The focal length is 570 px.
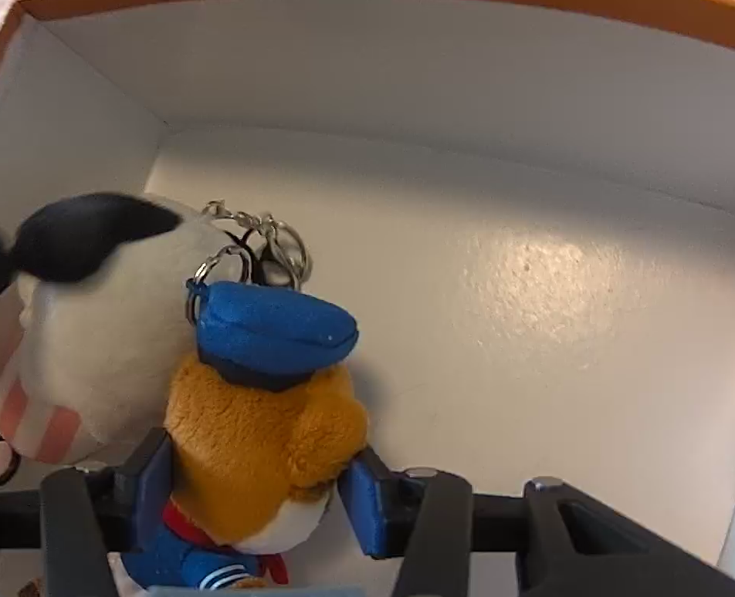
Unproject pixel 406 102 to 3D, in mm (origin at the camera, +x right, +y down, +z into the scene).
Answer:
(15, -64, 185)

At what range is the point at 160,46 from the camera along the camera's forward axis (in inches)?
6.89

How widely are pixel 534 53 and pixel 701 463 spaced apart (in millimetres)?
146

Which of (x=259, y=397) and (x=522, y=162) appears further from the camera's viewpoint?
(x=522, y=162)

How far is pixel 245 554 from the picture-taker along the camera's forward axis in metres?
0.13

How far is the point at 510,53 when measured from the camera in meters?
0.14

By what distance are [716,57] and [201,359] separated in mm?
140

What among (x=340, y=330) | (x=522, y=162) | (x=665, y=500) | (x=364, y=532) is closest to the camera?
(x=364, y=532)

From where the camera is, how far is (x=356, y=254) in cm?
22.6

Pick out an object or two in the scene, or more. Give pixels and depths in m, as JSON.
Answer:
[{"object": "white plush", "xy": [105, 345], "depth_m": 0.149}, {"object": "orange plush", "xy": [261, 429], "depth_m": 0.122}, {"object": "white box", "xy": [499, 98], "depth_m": 0.164}]

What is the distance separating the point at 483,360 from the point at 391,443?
4.5cm

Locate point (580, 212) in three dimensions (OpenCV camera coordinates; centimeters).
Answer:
(8.0, -3.1, 20.3)

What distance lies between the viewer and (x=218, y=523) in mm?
120

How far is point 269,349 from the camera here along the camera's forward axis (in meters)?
0.12

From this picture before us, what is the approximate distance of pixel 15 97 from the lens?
0.563 feet

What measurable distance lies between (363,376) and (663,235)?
0.13 m

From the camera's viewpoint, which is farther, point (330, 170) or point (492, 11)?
point (330, 170)

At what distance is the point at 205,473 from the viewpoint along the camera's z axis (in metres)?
0.12
